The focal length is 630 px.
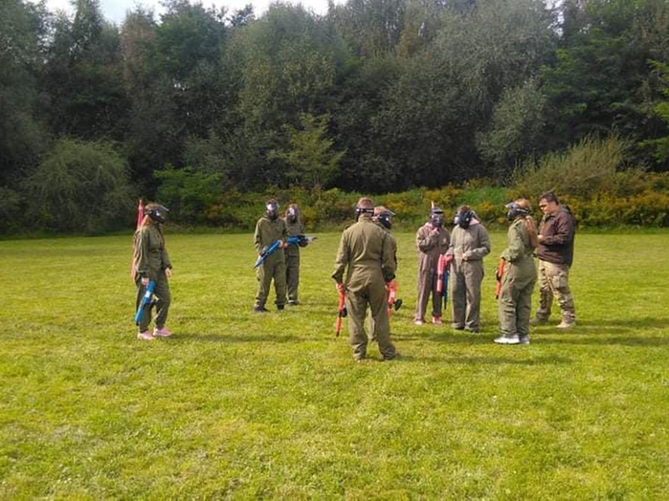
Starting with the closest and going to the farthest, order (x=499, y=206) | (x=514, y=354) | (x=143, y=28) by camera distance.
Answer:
(x=514, y=354), (x=499, y=206), (x=143, y=28)

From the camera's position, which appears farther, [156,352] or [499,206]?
[499,206]

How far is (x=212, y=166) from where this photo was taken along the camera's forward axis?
4218cm

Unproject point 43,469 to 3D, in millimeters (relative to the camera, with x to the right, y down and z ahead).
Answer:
(-2413, 1822, 5190)

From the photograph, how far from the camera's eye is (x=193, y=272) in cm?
1736

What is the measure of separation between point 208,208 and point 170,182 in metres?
3.45

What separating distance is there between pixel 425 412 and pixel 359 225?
9.49ft

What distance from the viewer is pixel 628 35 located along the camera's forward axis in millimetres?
41307

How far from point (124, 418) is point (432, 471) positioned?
10.2 ft

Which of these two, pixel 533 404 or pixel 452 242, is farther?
pixel 452 242

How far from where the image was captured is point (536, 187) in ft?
117

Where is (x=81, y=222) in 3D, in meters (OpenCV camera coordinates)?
(-13.69, -1.53, 33.94)

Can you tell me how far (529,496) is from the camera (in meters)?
4.80

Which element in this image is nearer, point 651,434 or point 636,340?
point 651,434

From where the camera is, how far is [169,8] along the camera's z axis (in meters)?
50.4

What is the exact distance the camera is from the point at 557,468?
5246 millimetres

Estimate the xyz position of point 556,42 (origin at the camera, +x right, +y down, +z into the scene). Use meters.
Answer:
(15.07, -14.14, 43.23)

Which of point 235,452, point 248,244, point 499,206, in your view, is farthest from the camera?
point 499,206

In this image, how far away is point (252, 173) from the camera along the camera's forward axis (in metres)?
43.3

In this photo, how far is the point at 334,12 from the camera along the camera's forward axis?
5548cm

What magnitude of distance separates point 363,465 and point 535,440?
1.66m

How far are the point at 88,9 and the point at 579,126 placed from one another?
35549 mm

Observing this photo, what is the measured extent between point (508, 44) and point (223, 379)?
39054 mm
